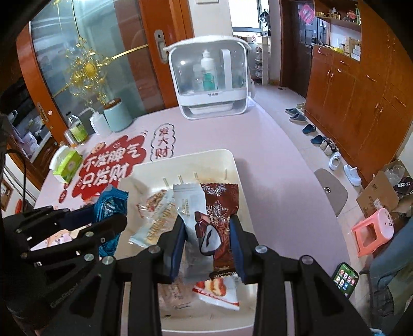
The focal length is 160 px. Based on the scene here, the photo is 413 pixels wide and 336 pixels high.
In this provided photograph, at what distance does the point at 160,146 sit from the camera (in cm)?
48.7

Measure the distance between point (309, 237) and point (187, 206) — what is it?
0.944 ft

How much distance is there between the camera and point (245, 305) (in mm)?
200

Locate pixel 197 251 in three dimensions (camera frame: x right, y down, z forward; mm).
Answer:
(-7, 54, 107)

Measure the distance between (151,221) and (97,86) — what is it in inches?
27.77

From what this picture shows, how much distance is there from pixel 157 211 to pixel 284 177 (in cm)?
30.0

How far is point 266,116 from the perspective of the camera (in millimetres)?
527

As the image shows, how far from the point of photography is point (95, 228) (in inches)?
3.88

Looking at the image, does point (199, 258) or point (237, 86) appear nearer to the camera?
point (199, 258)

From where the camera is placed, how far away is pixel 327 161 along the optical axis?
4.190 ft

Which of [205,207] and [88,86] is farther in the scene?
[88,86]

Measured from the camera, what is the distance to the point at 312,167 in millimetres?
1256

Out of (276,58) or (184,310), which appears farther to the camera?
(276,58)

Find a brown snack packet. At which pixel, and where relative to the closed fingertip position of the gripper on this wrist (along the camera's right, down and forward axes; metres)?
(222, 207), offset (0.010, -0.015, -0.013)

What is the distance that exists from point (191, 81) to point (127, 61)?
35.2cm

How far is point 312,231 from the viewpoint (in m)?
0.265

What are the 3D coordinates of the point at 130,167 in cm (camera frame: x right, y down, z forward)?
(-23.8, -3.3, 45.0)

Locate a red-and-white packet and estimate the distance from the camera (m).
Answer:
(219, 292), 0.185 m

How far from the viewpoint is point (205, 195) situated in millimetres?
118
